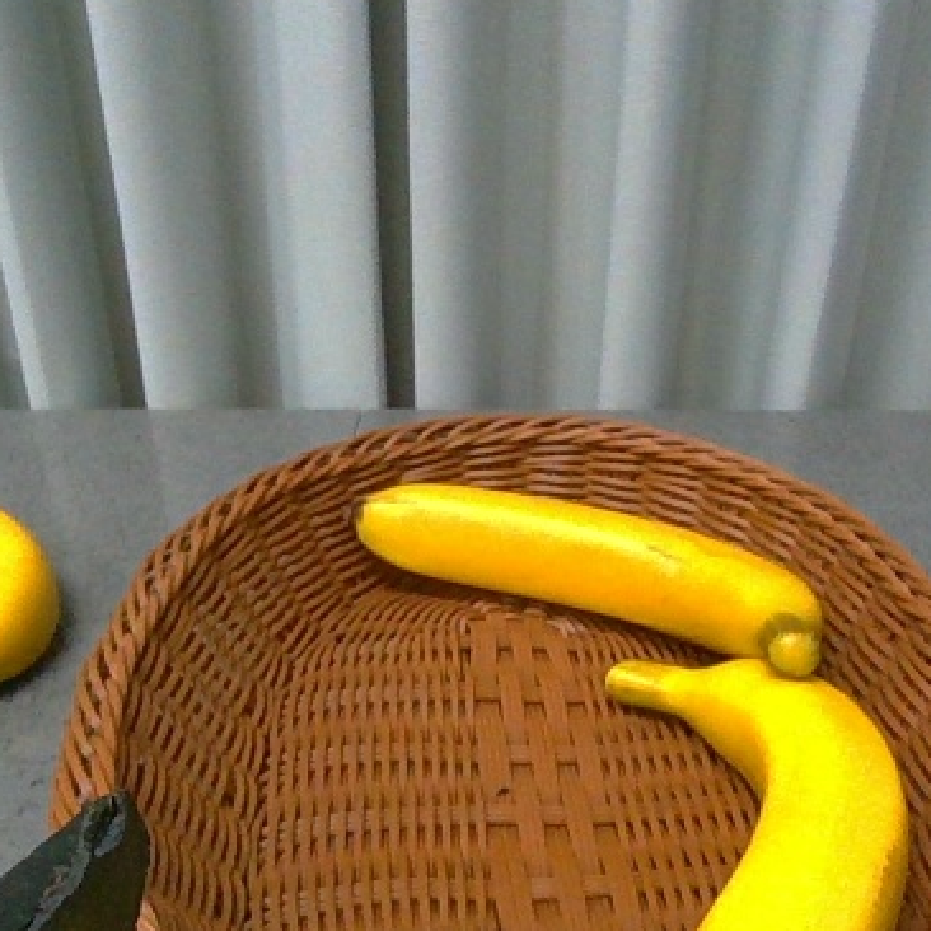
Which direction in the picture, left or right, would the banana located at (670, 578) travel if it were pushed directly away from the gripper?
right
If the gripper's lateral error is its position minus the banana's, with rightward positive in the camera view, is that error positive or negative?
negative
